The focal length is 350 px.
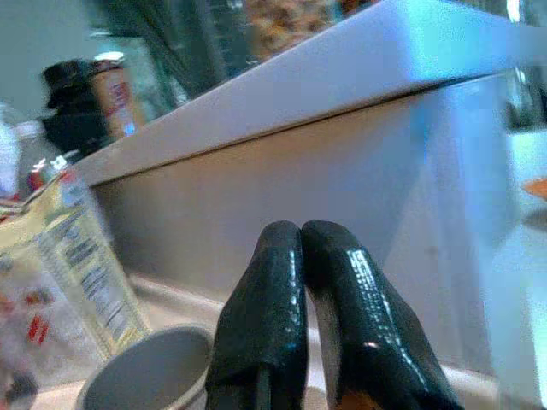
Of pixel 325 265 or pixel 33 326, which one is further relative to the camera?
pixel 33 326

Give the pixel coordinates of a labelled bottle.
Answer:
(116, 96)

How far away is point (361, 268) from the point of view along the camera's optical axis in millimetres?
71

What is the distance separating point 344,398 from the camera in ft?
0.202

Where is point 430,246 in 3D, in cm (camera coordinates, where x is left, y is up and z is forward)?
(-7.8, -2.1, 17.5)

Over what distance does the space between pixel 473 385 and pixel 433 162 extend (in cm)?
12.5

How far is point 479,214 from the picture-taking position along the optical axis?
15.7 centimetres

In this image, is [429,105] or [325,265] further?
[429,105]

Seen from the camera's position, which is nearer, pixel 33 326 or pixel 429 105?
pixel 429 105

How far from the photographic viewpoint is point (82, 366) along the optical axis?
30.8 centimetres

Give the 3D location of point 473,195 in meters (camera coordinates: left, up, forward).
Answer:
(-0.088, 0.004, 0.155)

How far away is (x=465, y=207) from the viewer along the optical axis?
15.8cm

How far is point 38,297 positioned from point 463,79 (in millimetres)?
334

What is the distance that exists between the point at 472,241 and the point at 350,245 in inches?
4.42

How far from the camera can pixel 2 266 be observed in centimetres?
27.3

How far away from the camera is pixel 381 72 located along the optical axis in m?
0.137

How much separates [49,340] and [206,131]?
0.231 m

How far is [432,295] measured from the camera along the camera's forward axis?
18.6cm
